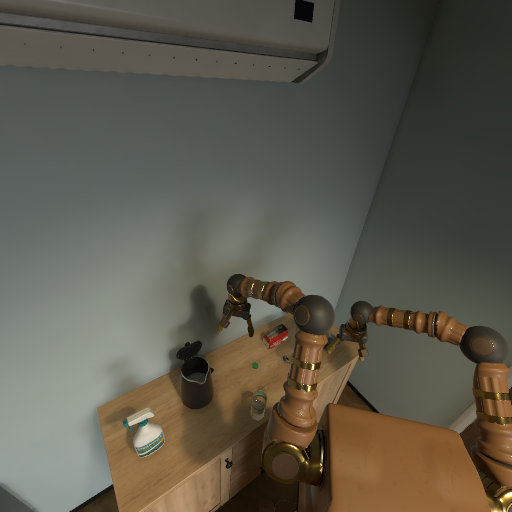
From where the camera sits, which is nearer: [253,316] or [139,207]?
[139,207]

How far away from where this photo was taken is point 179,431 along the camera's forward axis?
1.156 metres

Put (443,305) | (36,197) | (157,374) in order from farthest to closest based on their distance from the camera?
(443,305) > (157,374) > (36,197)

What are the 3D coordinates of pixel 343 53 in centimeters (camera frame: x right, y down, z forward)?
(32.2, -74.4, 100.9)

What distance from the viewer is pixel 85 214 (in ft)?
2.596

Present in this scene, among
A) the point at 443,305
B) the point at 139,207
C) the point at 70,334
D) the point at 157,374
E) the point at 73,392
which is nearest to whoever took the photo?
the point at 139,207

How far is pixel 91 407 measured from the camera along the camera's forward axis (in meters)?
1.203

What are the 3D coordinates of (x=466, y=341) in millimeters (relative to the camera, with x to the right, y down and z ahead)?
(509, 207, 664)

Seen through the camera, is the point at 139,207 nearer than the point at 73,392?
Yes

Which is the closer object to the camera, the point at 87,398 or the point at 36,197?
the point at 36,197

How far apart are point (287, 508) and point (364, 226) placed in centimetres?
165.6

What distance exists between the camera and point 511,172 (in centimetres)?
110.9

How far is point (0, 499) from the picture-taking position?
1075mm

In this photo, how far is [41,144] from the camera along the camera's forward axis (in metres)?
0.657

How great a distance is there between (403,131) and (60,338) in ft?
5.776

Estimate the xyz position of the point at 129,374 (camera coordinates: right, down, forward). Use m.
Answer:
(-0.568, 0.532, 1.233)

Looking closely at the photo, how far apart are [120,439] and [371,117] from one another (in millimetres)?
1770

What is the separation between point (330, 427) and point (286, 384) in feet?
0.442

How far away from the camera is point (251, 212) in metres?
1.152

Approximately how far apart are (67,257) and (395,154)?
1561 mm

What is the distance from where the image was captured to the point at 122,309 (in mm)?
1032

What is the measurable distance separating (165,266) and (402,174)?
1.294 meters

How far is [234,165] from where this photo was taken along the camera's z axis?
38.94 inches
